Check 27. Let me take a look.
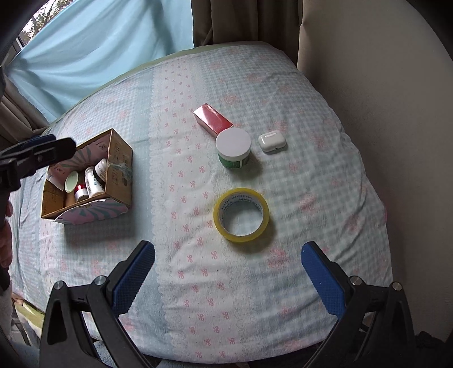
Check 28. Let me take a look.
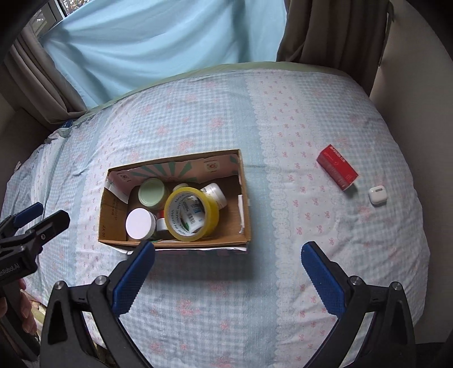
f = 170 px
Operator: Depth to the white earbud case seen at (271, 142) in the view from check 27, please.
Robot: 35.2 centimeters
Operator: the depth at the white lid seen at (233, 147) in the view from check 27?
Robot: 32.0 centimeters
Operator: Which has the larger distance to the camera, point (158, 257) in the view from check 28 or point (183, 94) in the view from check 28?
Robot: point (183, 94) in the view from check 28
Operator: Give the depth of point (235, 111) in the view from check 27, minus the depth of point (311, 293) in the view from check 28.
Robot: 12.6 centimeters
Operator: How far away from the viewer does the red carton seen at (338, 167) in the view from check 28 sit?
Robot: 33.0 centimeters
